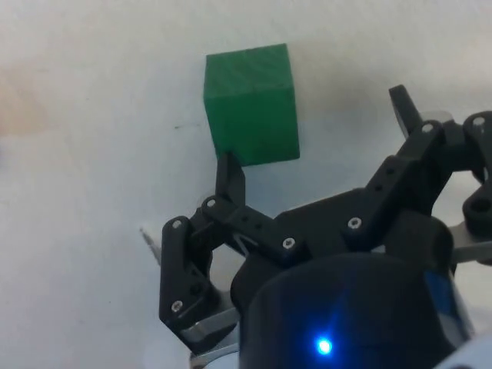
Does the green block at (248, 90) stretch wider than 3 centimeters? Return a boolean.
True
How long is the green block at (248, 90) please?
6.7 centimeters
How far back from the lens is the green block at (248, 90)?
24.4 centimeters
